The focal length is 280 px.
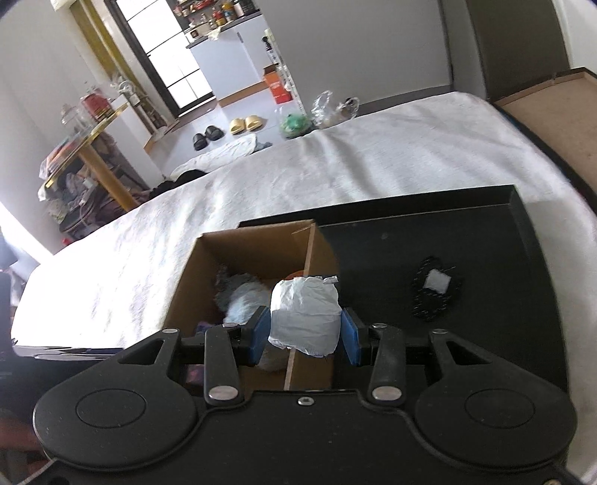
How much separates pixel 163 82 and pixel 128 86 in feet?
1.388

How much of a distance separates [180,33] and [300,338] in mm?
3092

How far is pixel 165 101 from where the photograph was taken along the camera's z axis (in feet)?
8.167

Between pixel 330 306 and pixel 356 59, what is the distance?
1392 millimetres

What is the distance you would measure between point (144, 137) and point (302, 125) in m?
2.012

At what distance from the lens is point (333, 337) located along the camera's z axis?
120 mm

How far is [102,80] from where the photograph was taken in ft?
6.261

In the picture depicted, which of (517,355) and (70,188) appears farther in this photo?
(70,188)

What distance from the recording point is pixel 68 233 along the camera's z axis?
3.541 ft

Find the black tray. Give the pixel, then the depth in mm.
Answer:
(485, 231), 279 mm

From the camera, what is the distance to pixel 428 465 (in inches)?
1.33

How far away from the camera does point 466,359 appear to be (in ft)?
0.230

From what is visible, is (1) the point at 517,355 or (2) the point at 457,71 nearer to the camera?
(1) the point at 517,355

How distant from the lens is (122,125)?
1342 millimetres

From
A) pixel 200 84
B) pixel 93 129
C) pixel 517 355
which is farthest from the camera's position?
pixel 200 84

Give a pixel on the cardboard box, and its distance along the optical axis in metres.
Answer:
(186, 283), 0.274 metres

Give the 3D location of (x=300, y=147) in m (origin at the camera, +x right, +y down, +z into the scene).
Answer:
(-0.011, -0.193, 0.528)

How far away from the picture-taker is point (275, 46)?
1.083m

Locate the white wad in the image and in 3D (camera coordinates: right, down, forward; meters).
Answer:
(304, 317), at (-0.001, 0.032, 0.122)

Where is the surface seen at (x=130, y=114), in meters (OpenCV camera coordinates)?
(-1.726, -1.285, 2.107)
